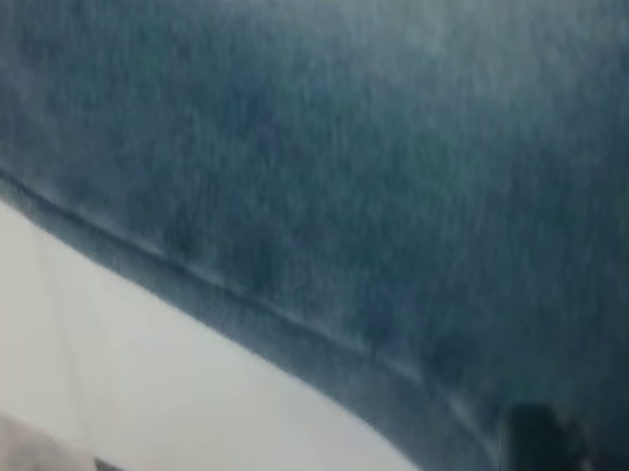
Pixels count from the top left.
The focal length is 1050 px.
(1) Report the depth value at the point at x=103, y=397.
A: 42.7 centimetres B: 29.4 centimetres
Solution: B
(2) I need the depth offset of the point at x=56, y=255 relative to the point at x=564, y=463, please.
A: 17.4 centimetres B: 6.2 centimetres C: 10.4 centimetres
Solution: A
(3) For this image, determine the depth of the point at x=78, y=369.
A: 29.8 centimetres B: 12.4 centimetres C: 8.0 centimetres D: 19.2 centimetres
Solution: A
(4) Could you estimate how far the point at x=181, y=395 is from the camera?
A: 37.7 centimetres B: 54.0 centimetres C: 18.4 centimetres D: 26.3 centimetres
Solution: D
